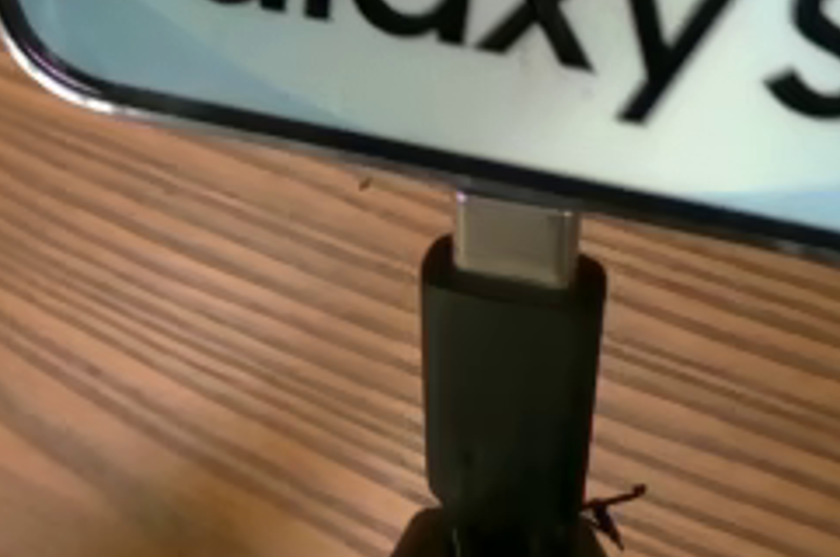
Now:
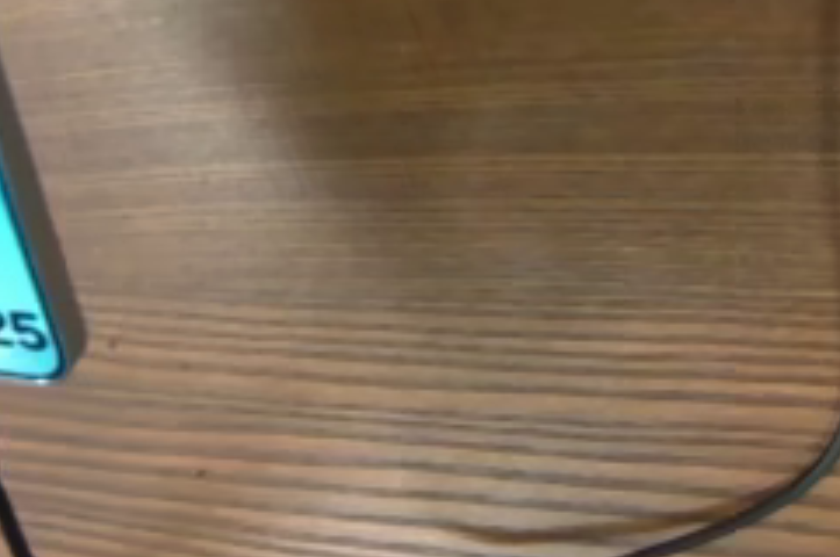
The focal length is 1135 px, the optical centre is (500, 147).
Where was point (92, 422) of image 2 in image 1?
[308, 274]
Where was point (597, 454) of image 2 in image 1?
out of view
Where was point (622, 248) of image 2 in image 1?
out of view
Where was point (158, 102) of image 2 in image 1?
out of view
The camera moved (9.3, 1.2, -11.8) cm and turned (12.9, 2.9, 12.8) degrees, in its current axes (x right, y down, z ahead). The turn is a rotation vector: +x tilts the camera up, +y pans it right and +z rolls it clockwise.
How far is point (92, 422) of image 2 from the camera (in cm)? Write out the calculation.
In image 1: (308, 274)
Lens distortion: small
With the camera's turn undone = (308, 274) rotated by (-12.9, -2.9, -12.8) degrees = (301, 595)
Parallax in x = 301 - 92 = 209 px
Pixels from centre = 301 - 500 = -199 px
Depth = (focal length * move right - pixels from centre * move ahead) / parallax = (1135 * 9.3 - (-199) * (-11.8)) / 209 = (10555.5 - 2348.2) / 209 = 8207.3 / 209 = 39.3 cm
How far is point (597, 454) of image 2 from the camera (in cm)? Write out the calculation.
In image 1: out of view, so can't triangulate
Depth ~ 32.0 cm
